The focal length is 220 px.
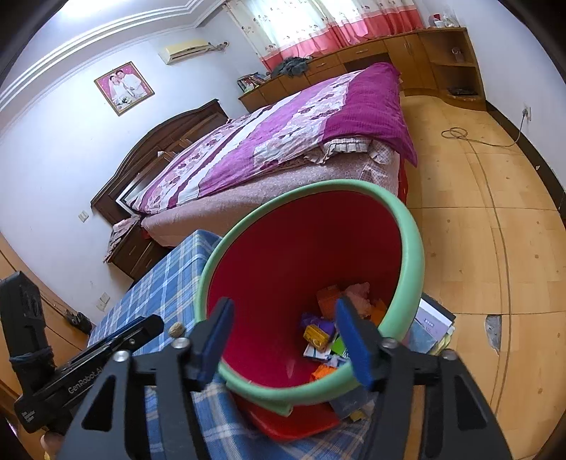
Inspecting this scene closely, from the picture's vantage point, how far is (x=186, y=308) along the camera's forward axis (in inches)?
11.46

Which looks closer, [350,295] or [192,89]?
[350,295]

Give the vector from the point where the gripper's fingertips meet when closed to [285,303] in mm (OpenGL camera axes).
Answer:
(2, -62, -235)

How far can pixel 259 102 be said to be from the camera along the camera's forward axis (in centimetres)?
276.6

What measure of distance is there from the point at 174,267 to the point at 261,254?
0.710 feet

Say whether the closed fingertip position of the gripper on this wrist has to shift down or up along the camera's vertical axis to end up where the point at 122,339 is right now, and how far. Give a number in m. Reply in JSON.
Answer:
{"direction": "down", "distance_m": 0.035}

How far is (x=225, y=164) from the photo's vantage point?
0.871 meters

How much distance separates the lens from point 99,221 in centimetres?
150.2

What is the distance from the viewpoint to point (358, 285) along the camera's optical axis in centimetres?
37.6

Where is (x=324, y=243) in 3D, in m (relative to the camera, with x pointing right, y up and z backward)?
(0.061, 0.004, -0.321)

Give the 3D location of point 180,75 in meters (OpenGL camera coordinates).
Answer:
(-1.391, 2.278, -1.986)

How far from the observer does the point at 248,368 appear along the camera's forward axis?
21.4cm

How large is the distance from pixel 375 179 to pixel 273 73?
300.8 centimetres

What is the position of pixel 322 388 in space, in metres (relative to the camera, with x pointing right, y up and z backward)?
(0.024, -0.091, -0.116)

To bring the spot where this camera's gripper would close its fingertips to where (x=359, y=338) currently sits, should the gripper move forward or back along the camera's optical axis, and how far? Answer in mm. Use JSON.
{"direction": "back", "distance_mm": 50}

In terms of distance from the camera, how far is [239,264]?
0.295 m

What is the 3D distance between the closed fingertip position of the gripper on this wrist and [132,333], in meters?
0.129

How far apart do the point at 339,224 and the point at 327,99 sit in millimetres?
948

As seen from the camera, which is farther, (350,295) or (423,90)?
(423,90)

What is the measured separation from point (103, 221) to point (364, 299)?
2.237m

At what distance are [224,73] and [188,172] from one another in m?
2.337

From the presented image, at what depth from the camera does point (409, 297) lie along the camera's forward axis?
0.377ft

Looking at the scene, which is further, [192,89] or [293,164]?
[192,89]

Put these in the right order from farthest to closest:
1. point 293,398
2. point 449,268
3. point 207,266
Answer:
point 449,268, point 207,266, point 293,398

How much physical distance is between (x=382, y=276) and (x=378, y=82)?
1.022 m

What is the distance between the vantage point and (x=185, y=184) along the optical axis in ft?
4.218

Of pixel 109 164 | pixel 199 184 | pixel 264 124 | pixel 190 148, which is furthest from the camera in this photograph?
pixel 190 148
